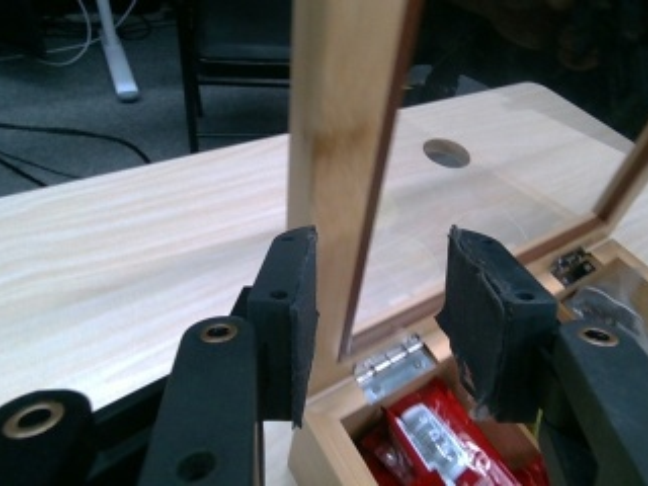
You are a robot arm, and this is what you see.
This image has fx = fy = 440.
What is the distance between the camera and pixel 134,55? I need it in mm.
1736 millimeters

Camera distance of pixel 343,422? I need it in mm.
179 millimeters

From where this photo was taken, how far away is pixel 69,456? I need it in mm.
53 millimeters

